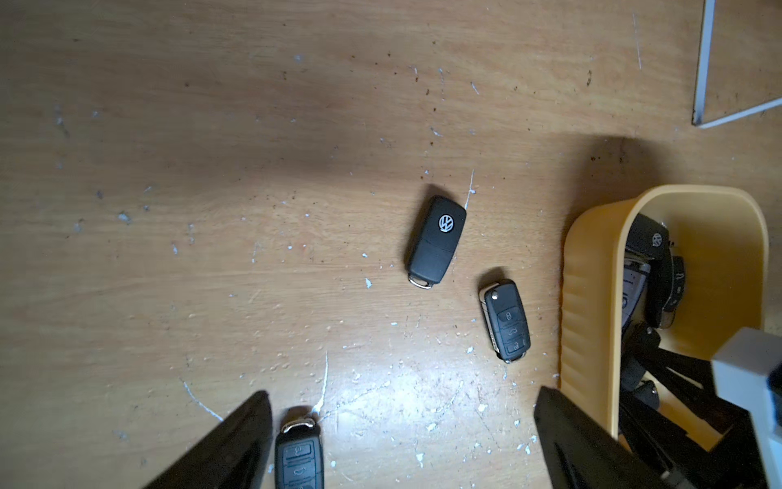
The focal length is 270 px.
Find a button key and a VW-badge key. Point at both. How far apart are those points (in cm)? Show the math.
Button key: at (506, 322), depth ≈ 23.3 cm
VW-badge key: at (436, 241), depth ≈ 21.3 cm
Offset across the image ≈ 8.9 cm
Depth offset = 23.3 − 21.3 = 2.0 cm
Distance = √(offset across the image² + depth offset²) = √(8.9² + 2.0²) = 9.1 cm
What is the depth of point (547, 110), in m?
0.253
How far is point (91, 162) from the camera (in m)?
0.172
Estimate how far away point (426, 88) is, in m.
0.223
